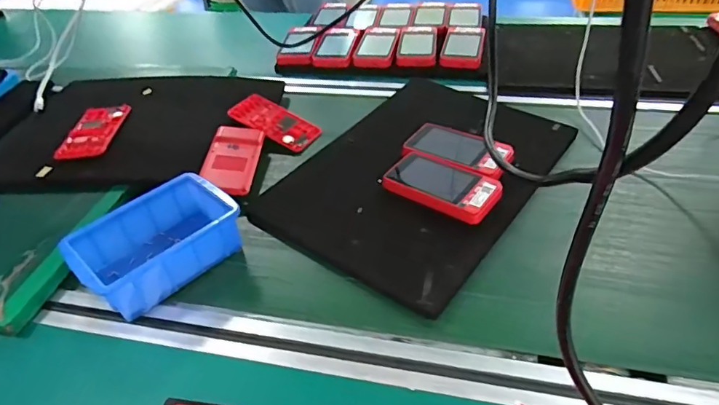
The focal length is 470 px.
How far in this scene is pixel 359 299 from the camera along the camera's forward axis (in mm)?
448

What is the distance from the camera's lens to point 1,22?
1136 mm

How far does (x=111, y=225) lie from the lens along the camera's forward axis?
484 mm

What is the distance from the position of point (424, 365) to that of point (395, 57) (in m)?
0.54

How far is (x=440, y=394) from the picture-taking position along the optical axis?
1.199 feet

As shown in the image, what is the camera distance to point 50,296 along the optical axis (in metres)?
0.46

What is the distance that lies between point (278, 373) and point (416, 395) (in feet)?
0.37

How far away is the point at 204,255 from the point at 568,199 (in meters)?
0.41

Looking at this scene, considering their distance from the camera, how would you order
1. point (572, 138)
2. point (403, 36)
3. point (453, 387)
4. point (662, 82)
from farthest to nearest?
point (403, 36), point (662, 82), point (572, 138), point (453, 387)

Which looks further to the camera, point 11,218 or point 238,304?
point 11,218

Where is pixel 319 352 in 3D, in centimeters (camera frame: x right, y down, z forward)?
(-3.4, 12.7, 40.0)

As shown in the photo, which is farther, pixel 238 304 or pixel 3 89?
pixel 3 89

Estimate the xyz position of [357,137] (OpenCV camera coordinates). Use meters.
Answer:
(-0.002, -0.086, 0.631)

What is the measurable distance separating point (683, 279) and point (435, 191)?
0.843 feet

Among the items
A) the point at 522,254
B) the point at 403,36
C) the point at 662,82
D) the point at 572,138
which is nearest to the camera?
the point at 522,254

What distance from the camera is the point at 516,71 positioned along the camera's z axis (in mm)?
734

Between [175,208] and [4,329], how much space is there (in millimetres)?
186

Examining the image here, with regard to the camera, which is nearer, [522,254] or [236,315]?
[236,315]

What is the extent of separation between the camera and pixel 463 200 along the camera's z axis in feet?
1.61

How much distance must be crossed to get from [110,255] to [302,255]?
196 millimetres

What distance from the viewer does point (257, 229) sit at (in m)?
0.52

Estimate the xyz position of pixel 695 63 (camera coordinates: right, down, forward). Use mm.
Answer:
(523, -216, 740)

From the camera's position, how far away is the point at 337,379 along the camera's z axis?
37.8cm
